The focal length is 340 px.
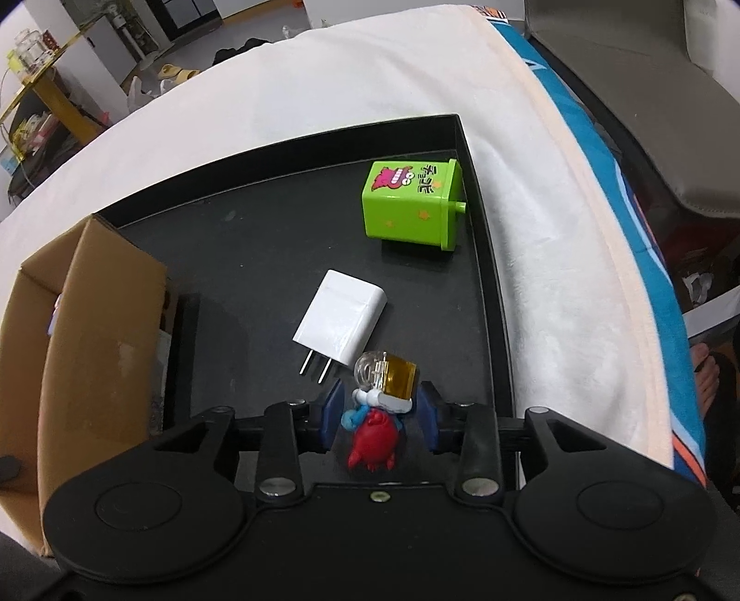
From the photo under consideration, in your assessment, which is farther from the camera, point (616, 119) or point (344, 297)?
point (616, 119)

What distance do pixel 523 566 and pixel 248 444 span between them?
76mm

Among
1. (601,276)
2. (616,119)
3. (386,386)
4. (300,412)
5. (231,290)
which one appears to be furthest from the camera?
(616,119)

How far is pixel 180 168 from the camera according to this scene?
0.302 metres

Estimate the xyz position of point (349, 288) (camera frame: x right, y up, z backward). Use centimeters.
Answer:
(-1.6, 1.0, -18.0)

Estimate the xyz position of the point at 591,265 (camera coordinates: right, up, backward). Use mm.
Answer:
(119, 23, -167)

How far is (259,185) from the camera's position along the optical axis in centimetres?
24.8

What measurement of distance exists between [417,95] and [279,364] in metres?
0.249

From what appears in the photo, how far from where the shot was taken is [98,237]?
140 millimetres

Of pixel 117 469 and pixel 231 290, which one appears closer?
pixel 117 469

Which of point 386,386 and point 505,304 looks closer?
point 386,386

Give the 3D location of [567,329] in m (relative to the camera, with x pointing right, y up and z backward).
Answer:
(0.094, -0.011, -0.156)

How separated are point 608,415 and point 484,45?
0.364 meters

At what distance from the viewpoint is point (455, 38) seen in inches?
11.59

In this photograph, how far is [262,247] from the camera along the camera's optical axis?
0.224m

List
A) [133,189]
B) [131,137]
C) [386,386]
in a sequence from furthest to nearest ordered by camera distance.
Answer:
[131,137] > [133,189] > [386,386]

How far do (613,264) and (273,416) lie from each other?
189mm

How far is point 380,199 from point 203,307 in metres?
0.141

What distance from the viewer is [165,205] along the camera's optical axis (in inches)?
10.37

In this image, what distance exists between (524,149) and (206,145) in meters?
0.309

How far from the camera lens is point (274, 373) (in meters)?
0.190

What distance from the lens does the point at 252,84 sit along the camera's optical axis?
338 millimetres

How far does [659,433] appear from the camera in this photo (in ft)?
0.402
